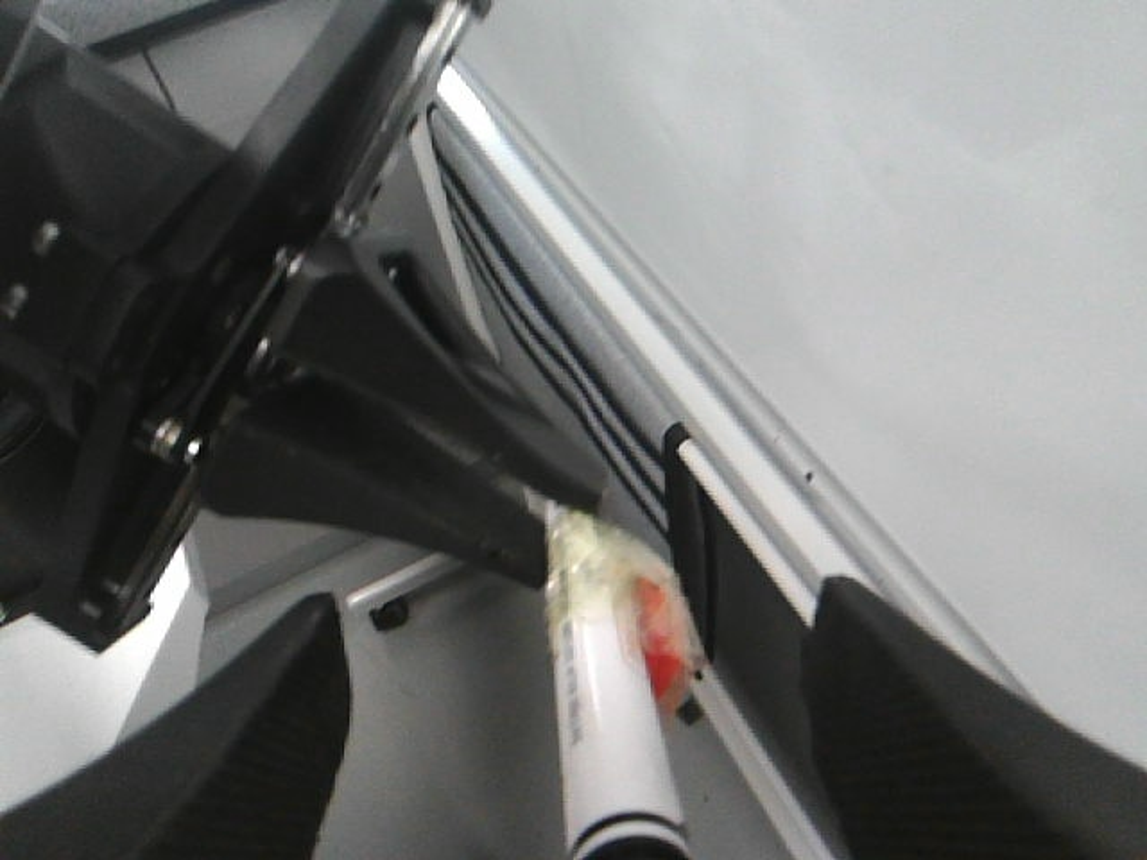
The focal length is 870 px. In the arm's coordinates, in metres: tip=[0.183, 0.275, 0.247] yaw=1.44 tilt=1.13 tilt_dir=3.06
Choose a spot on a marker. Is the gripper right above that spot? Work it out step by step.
Marker: pixel (608, 717)
Spot straight below the gripper: (592, 673)
Gap right in the picture ≈ 0.002 m
Gap up in the picture ≈ -0.008 m
Picture right, in the arm's axes = (cos(yaw), sin(yaw)) = (cos(1.44), sin(1.44)) = (0.130, 0.991)
Picture up, in the arm's axes = (-sin(yaw), cos(yaw)) = (-0.991, 0.130)
Move = gap right · picture right + gap up · picture up = 0.002 · (0.130, 0.991) + (-0.008) · (-0.991, 0.130) = (0.008, 0.001) m
New position = tip + move = (0.183, 0.275) + (0.008, 0.001) = (0.191, 0.276) m
Distance to move = √(0.008² + 0.001²) = 0.008 m
Lined up (within 0.02 m)? 0.008 < 0.02, so yes
